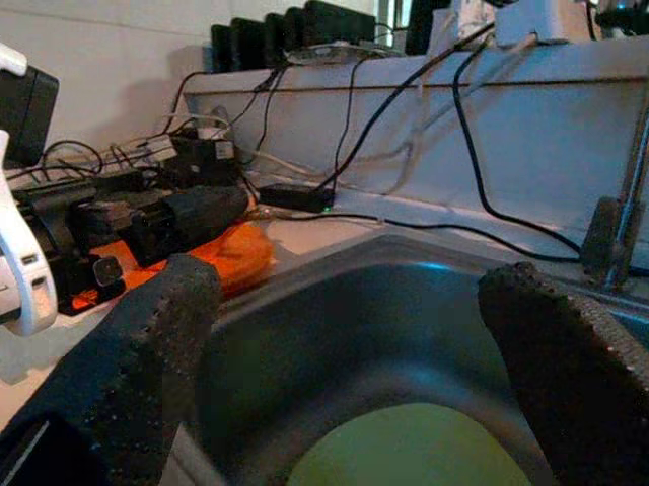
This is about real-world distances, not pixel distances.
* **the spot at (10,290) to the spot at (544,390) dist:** 18 cm
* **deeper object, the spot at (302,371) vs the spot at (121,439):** the spot at (302,371)
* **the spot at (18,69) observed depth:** 15 cm
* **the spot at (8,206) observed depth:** 15 cm
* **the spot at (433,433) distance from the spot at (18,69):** 45 cm
